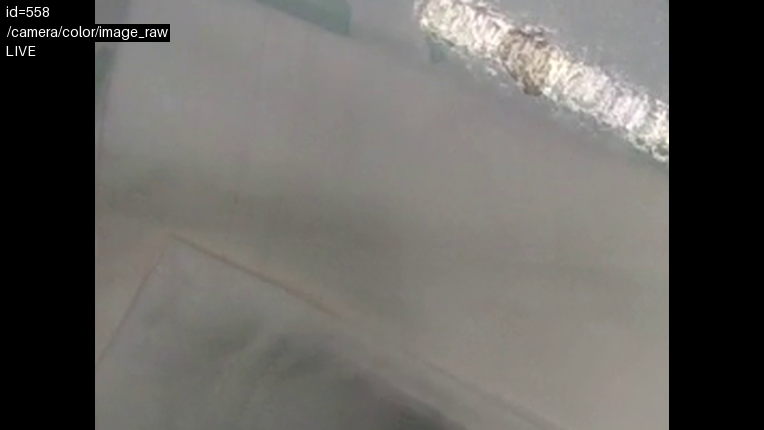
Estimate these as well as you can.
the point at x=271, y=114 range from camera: 14.0 cm
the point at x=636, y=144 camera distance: 14.6 cm
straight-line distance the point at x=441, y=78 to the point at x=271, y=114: 2.8 cm
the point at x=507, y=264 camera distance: 14.7 cm
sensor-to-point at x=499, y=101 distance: 14.3 cm
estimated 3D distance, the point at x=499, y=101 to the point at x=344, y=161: 2.8 cm
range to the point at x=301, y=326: 14.6 cm
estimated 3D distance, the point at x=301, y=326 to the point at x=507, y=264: 3.8 cm
